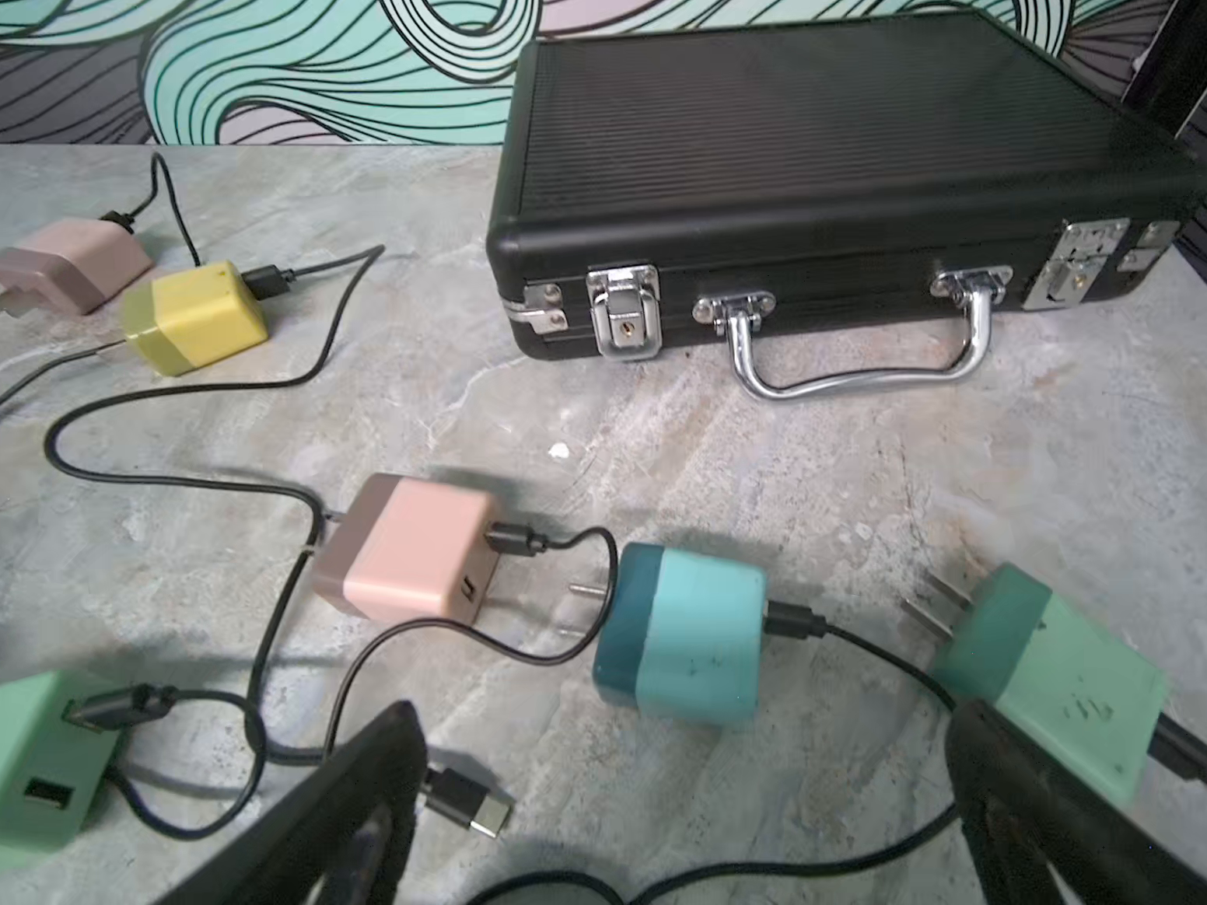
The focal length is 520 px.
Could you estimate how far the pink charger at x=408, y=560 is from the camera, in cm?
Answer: approx. 16.1 centimetres
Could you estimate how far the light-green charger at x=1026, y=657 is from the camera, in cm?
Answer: approx. 14.0 centimetres
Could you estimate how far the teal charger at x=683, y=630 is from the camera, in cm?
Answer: approx. 14.4 centimetres
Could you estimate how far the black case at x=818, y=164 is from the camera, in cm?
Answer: approx. 22.3 centimetres
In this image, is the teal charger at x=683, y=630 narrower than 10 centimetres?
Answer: yes
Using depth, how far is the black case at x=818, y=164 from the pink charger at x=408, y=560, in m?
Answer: approx. 0.212 metres
